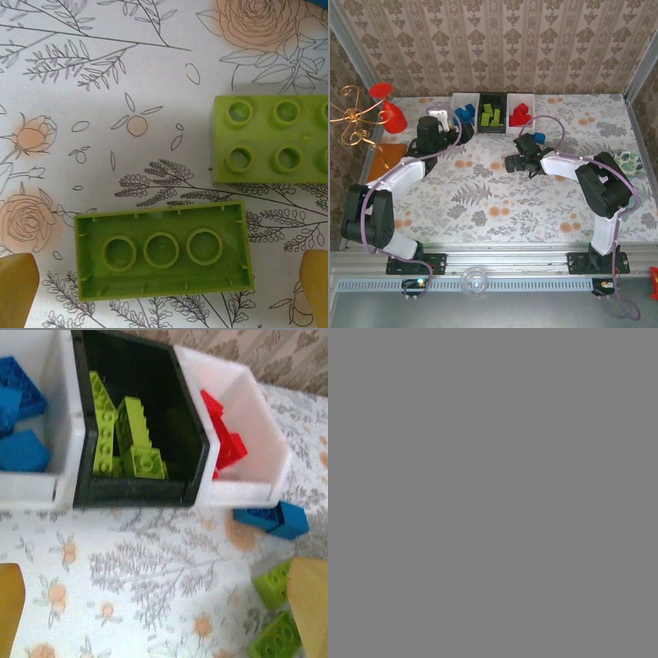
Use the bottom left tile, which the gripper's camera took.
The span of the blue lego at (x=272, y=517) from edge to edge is 3.4 centimetres.
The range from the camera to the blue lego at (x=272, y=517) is 37.8 centimetres.
